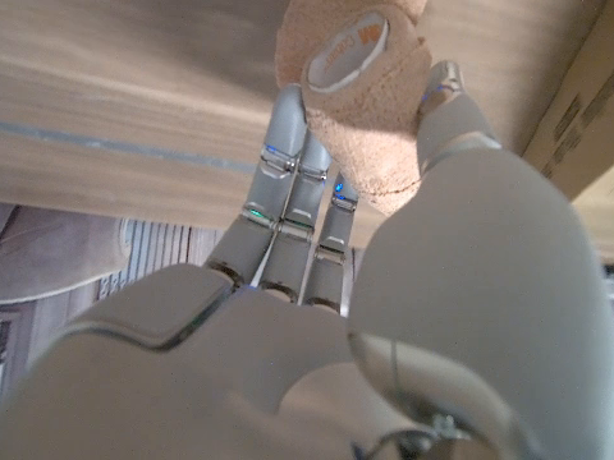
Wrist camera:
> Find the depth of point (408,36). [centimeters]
It's about 8.7 cm away.
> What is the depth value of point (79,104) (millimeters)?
237 mm.
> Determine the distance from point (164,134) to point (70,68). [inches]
About 2.7 in apart.
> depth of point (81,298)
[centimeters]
I'd say 51.3 cm.
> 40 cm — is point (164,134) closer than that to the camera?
Yep
